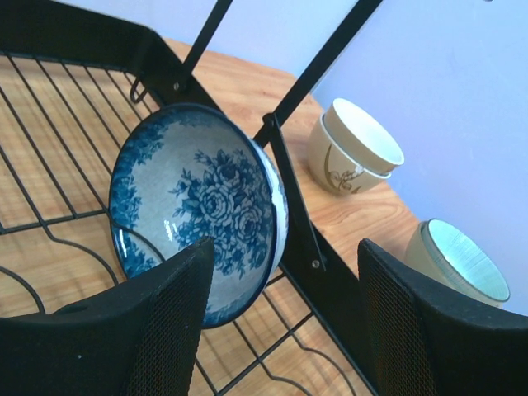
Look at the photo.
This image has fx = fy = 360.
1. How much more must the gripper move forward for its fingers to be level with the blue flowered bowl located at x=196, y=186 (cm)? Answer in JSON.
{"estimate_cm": 8}
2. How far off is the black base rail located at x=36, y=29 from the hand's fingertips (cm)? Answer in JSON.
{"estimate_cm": 26}
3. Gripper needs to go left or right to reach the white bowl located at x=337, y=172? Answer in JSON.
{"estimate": "right"}
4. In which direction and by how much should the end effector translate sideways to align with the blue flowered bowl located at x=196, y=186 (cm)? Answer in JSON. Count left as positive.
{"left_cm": 6}
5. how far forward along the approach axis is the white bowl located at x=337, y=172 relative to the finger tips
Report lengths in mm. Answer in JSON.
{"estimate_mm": 218}
